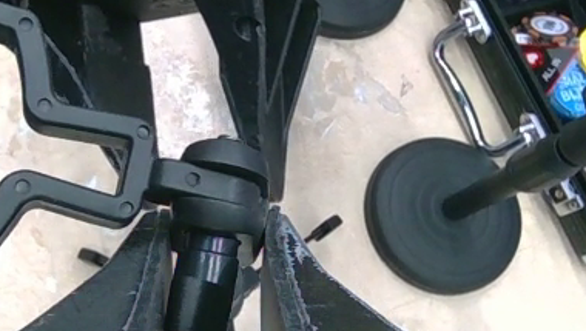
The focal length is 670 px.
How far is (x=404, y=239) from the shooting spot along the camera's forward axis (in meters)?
0.46

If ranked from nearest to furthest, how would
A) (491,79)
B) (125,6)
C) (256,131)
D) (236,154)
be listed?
1. (236,154)
2. (256,131)
3. (125,6)
4. (491,79)

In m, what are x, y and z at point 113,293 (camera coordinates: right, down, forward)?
(-0.027, 0.019, 0.098)

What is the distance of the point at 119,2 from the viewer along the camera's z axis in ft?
0.84

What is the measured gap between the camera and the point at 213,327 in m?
0.12

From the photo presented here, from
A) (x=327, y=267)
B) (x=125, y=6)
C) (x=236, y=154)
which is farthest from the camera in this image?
(x=327, y=267)

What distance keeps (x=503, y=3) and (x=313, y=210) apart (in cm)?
22.5

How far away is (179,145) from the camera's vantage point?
0.45 metres

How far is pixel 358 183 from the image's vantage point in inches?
18.81

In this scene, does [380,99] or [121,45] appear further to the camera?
[380,99]

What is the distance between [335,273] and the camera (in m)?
0.45

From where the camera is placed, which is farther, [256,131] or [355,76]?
[355,76]

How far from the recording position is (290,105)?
10.44 inches

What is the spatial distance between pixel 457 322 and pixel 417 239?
63 mm

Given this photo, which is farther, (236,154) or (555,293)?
(555,293)

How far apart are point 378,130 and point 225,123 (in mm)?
112

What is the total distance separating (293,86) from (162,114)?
21.3 centimetres

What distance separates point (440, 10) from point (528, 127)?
0.395 ft

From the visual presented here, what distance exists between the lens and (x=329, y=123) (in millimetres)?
486

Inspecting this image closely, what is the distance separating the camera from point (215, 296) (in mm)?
125

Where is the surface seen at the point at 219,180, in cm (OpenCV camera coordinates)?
(-1.4, 0.3, 12.4)

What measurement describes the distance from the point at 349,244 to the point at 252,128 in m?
0.24

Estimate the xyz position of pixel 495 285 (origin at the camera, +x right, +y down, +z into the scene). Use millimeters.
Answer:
(138, 82, 479)
